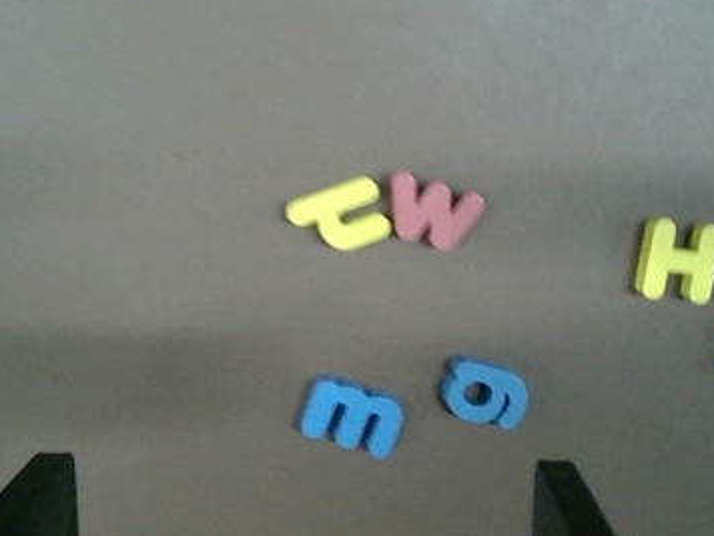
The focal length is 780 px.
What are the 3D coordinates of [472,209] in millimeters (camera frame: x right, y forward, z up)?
(43, 294, 22)

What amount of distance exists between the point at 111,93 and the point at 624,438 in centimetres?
24.8

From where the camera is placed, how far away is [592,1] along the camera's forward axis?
288 millimetres

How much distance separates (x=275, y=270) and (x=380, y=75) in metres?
0.083

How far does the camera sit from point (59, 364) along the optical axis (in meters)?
0.293

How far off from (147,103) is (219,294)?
75 mm

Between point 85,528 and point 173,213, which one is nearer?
point 173,213

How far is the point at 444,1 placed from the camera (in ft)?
0.922

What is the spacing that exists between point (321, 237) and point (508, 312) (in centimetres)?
8.1

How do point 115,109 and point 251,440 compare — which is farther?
point 251,440

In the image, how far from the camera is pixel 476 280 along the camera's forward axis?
0.308m

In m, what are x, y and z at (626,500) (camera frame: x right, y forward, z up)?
(0.115, 0.340, -0.099)

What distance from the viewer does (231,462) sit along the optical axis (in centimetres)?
31.2

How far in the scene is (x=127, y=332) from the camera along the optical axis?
294 millimetres

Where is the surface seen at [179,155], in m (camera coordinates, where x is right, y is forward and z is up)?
(-0.065, 0.281, 0.041)

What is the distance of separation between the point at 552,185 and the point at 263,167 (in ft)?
0.369

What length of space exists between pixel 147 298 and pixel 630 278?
0.191 meters

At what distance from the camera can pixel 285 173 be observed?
11.34 inches

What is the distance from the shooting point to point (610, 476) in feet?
1.104

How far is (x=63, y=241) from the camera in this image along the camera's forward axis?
282 millimetres
